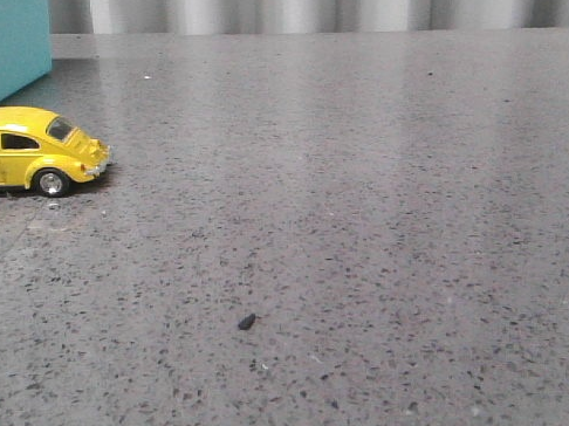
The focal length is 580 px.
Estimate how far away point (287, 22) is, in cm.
72.2
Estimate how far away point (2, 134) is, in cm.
30.0
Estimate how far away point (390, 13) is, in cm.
71.2
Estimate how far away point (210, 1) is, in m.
0.710
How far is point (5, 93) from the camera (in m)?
0.467
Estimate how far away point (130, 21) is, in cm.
73.8
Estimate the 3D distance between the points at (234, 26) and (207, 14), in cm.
5.4
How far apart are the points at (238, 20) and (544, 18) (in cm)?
41.7
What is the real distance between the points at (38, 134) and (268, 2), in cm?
54.1
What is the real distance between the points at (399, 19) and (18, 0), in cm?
44.1
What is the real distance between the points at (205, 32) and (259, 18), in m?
0.108
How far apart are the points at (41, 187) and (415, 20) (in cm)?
55.5
